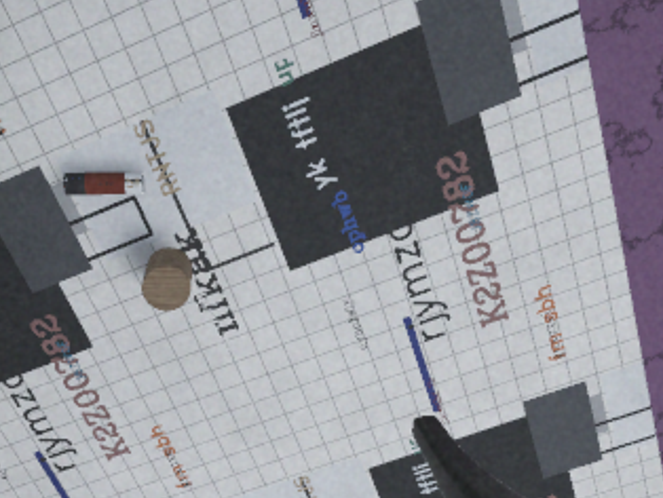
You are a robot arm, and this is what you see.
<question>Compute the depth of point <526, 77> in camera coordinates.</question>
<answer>0.424 m</answer>
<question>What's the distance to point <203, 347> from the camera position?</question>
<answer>0.441 m</answer>
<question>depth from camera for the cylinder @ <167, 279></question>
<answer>0.381 m</answer>
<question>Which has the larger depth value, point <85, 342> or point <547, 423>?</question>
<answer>point <547, 423></answer>
